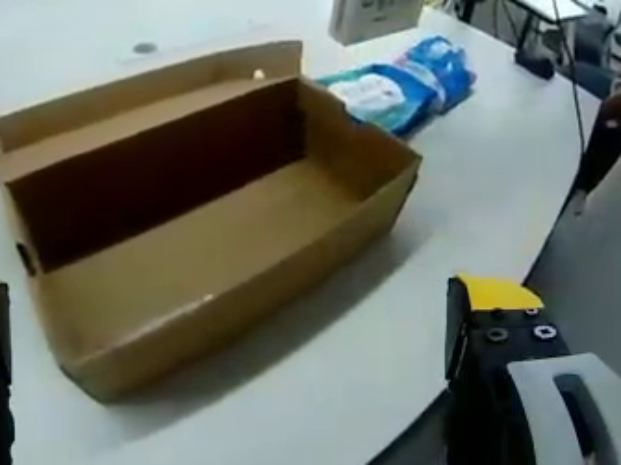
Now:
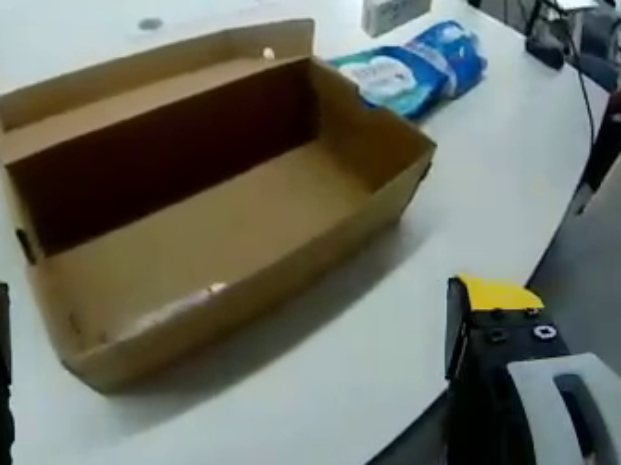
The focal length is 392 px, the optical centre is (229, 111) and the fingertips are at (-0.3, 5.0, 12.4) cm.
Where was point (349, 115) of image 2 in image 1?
[337, 132]
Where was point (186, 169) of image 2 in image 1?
[180, 187]
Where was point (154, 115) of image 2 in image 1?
[148, 135]
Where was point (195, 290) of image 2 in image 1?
[188, 301]
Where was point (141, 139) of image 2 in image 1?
[136, 159]
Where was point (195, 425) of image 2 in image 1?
[194, 430]
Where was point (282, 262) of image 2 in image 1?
[268, 273]
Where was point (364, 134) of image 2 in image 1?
[352, 150]
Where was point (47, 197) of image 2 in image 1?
[46, 215]
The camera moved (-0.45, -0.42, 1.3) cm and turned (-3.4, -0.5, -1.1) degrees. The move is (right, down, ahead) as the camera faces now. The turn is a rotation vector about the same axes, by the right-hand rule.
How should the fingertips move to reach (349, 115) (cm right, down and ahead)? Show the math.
Same point in image 1: (337, 132)
Lens distortion: small
With the camera's turn undone = (337, 132) rotated by (3.4, 0.5, 1.1) degrees = (340, 111)
Parallax in x = 340 - 349 = -9 px, too small to triangulate
Depth: about 34.9 cm
Right of the camera: about 11.1 cm
Down from the camera: about 0.4 cm
Offset = (right, down, depth) - fingertips = (11.1, 0.4, 34.9) - (-0.3, 5.0, 12.4) = (11.4, -4.6, 22.5) cm
If I closed now, would that point be between the fingertips? no
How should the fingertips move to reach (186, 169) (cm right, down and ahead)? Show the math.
Same point in image 1: (180, 187)
Lens distortion: small
With the camera's turn undone = (180, 187) rotated by (3.4, 0.5, 1.1) degrees = (183, 162)
Parallax in y = 162 - 169 = -7 px, too small to triangulate
Depth: about 34.6 cm
Right of the camera = (x - centre x) * depth / focal length = (186 - 229) * 34.6 / 392 = -3.8 cm
Down from the camera = (y - centre y) * depth / focal length = (169 - 111) * 34.6 / 392 = 5.1 cm
Offset = (right, down, depth) - fingertips = (-3.8, 5.1, 34.6) - (-0.3, 5.0, 12.4) = (-3.5, 0.1, 22.2) cm
If I closed now, would that point be between the fingertips? no
